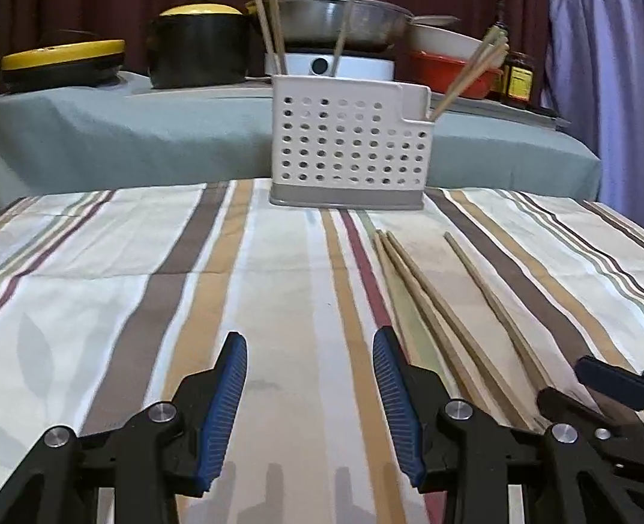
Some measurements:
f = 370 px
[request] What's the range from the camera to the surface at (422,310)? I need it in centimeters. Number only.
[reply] 25.0
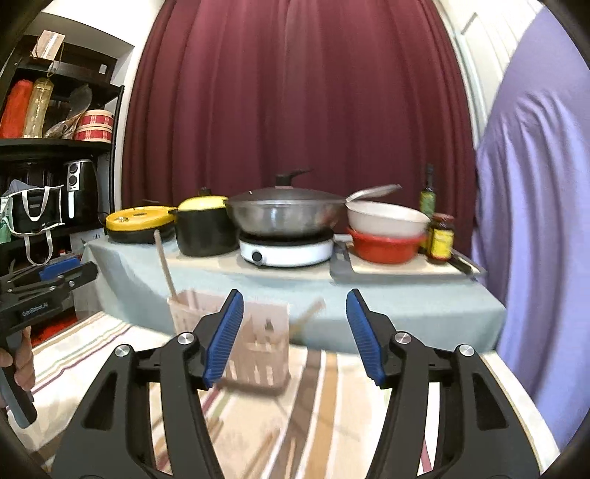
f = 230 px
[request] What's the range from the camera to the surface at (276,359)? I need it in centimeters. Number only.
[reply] 27.7
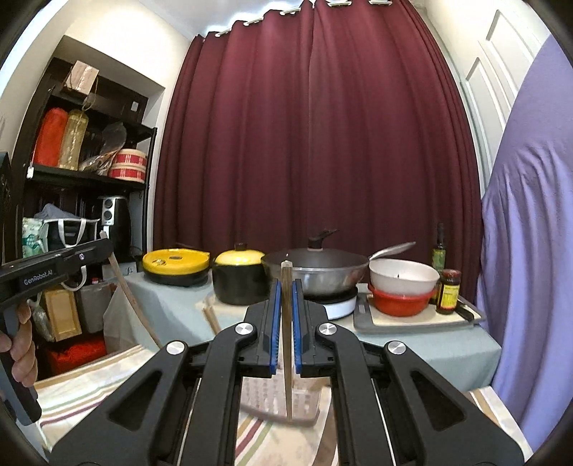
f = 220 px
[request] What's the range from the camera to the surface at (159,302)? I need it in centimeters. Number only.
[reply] 64.3
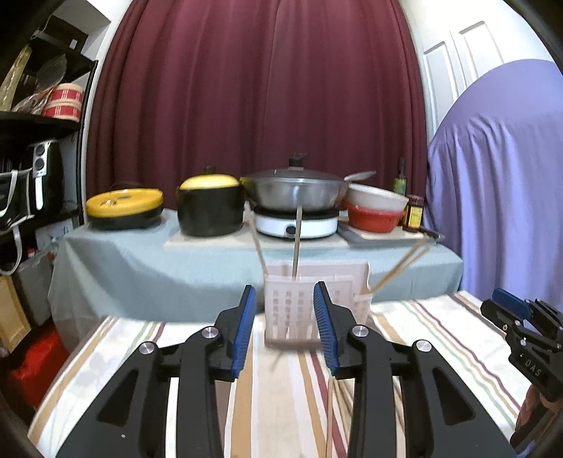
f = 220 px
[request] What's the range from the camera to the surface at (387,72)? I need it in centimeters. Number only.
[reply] 78.1
